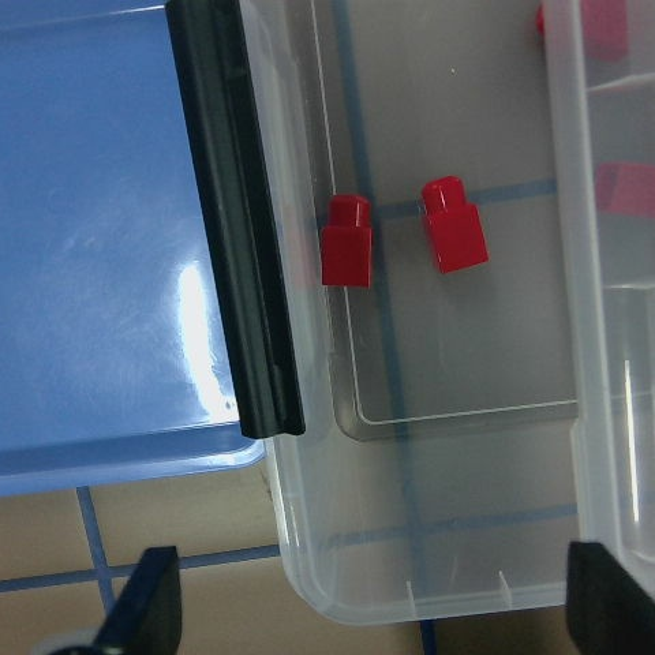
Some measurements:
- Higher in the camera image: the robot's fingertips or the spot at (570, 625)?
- the robot's fingertips
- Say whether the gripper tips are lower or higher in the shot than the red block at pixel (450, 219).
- lower
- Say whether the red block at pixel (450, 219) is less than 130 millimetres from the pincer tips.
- no
